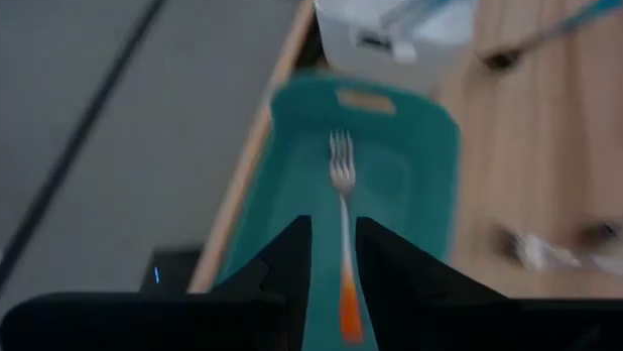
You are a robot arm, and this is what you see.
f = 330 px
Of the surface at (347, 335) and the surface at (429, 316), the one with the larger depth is the surface at (347, 335).
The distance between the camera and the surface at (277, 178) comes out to 29.2 cm.
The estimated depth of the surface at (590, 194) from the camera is 28.7 cm.
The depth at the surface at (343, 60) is 32.7 cm.
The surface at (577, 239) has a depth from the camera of 27.4 cm.
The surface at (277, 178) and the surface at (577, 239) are 26.1 cm apart.
